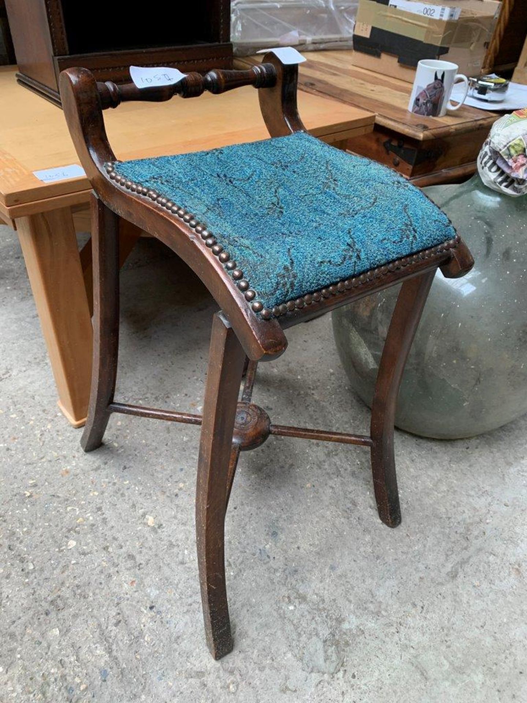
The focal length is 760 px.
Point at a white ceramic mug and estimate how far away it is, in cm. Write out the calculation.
Pixel: (435, 88)
Edge pixels: (420, 114), (449, 62)
Apparent span = √((449 − 420)² + (114 − 62)²) = 60 px
Physical span ≈ 10.6 cm
Distance = focal length × physical span / apparent span = 760 × 10.6 / 60 = 134.3 cm
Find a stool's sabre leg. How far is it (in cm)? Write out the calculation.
Pixel: (216, 479)
Edge pixels: (213, 654), (221, 316)
Apparent span = √((221 − 213)² + (654 − 316)²) = 338 px
Physical span ≈ 37.6 cm
Distance = focal length × physical span / apparent span = 760 × 37.6 / 338 = 84.5 cm
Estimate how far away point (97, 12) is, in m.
1.357
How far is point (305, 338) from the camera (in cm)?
152.8
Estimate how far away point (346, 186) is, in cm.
86.2
